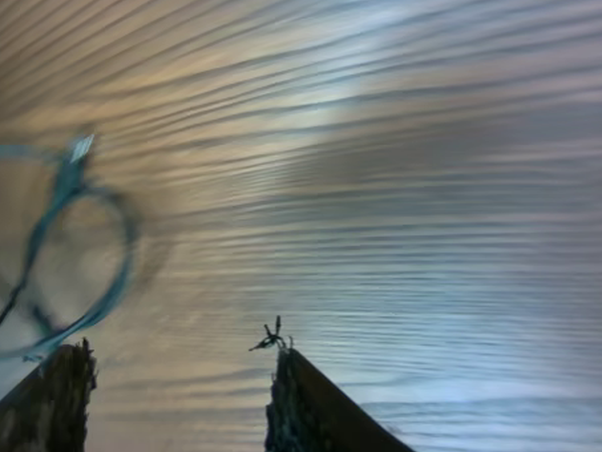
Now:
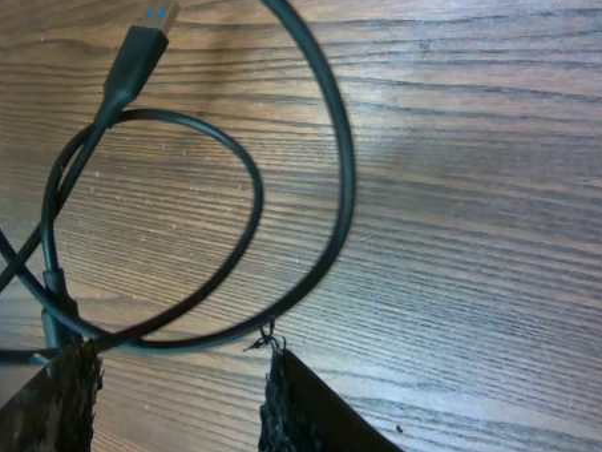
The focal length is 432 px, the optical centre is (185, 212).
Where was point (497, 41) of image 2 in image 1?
[368, 54]
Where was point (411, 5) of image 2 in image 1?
[288, 39]
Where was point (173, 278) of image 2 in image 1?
[152, 329]
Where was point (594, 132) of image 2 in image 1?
[472, 115]
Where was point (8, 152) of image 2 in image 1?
out of view
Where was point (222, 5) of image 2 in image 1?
[130, 72]
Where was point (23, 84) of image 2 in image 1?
out of view
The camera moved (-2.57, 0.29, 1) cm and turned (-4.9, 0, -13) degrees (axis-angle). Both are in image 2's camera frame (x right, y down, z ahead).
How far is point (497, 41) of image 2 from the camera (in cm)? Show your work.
In image 1: (368, 54)
Lens distortion: small
Without the rotation = (368, 54) rotated by (4.9, 0, 13) degrees = (410, 58)
Shift in x = 410 - 497 = -87 px
Pixels from centre = 410 - 185 = 225 px
Depth = (focal length · move right - pixels from centre · move ahead) / shift = (432 · (-2.57) - 225 · 1) / (-87) = (-1110.24 - 225) / (-87) = -1335.24 / (-87) = 15.3 cm
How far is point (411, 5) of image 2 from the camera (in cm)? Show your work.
In image 1: (288, 39)
Lens distortion: small
Without the rotation = (288, 39) rotated by (4.9, 0, 13) degrees = (334, 24)
Shift in x = 334 - 411 = -77 px
Pixels from centre = 334 - 185 = 149 px
Depth = (focal length · move right - pixels from centre · move ahead) / shift = (432 · (-2.57) - 149 · 1) / (-77) = (-1110.24 - 149) / (-77) = -1259.24 / (-77) = 16.4 cm
